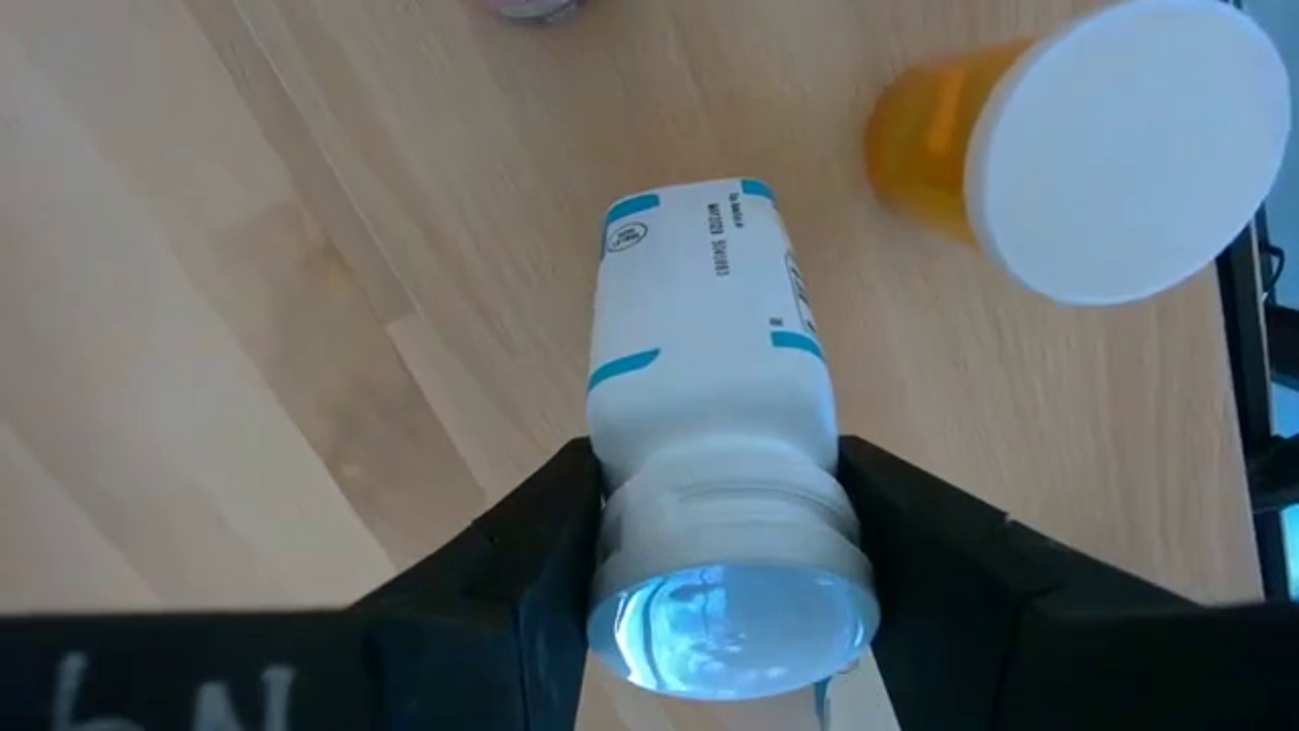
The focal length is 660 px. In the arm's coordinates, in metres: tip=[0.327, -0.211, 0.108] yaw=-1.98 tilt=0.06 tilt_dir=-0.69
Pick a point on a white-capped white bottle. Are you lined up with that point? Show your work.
White-capped white bottle: pixel (733, 618)
Going straight down, the gripper lands at: (709, 475)
Error right in the image ≈ 0.001 m
Error up in the image ≈ -0.006 m
Image right, in the arm's axes = (cos(yaw), sin(yaw)) = (cos(-1.98), sin(-1.98)) = (-0.398, -0.917)
Image up, in the arm's axes = (-sin(yaw), cos(yaw)) = (0.917, -0.398)
Move = error right × image right + error up × image up = 0.001 × (-0.398, -0.917) + (-0.006) × (0.917, -0.398) = (-0.006, 0.001) m
New position = tip + move = (0.327, -0.211) + (-0.006, 0.001) = (0.321, -0.210) m
Distance to move = √((-0.006)² + 0.001²) = 0.006 m
Lined up (within 0.02 m)? 0.006 < 0.02, so yes
